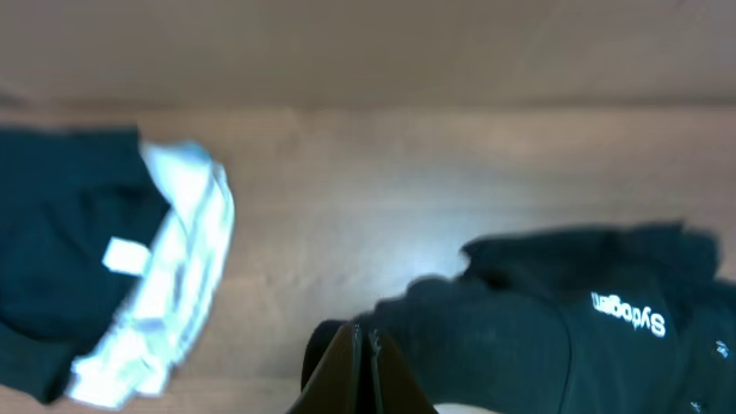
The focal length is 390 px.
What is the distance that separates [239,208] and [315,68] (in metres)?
0.21

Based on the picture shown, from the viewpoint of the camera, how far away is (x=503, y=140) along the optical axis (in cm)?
56.8

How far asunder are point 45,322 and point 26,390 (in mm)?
60

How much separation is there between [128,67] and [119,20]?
0.290 feet

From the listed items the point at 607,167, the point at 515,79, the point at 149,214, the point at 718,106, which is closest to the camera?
the point at 149,214

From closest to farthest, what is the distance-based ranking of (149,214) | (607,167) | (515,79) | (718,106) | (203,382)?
(149,214) < (203,382) < (515,79) < (607,167) < (718,106)

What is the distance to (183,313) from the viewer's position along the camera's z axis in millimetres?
437

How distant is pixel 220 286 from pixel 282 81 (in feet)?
0.91

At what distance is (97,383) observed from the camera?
0.38 m

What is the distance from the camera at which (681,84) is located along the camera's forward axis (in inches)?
21.61

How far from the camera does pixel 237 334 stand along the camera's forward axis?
47.4 centimetres

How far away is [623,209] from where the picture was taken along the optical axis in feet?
1.76

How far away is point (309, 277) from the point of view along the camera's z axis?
0.50 m

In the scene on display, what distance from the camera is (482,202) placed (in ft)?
1.76

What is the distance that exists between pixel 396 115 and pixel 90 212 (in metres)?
0.40

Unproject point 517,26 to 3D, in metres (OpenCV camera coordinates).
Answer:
(0.164, -0.198, 0.423)

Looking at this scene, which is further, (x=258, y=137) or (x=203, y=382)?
(x=258, y=137)

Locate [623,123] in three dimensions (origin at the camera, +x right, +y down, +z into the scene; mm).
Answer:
(386, -126, 582)

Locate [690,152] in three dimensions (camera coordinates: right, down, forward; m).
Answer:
(0.477, -0.081, 0.568)

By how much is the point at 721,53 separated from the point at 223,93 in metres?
0.65

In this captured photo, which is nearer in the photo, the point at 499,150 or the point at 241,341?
the point at 241,341

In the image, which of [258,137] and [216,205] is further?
[258,137]

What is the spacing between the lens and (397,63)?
0.48 meters
